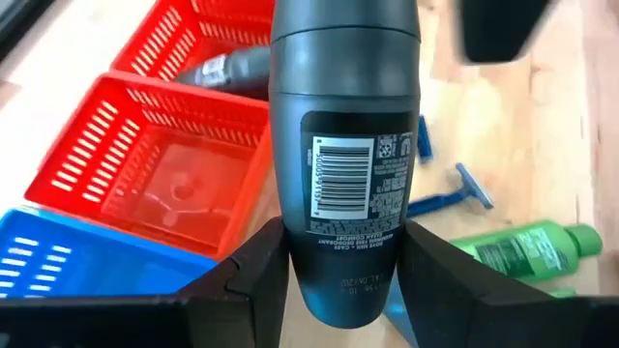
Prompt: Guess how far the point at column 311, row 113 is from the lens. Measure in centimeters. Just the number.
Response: 7.2

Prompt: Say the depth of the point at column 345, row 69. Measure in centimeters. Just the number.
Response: 6.8

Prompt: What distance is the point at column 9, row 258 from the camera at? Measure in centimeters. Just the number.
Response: 21.2

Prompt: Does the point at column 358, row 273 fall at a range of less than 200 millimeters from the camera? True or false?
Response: true

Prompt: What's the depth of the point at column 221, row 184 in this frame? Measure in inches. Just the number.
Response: 10.8

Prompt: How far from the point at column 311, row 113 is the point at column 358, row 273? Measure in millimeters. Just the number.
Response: 46

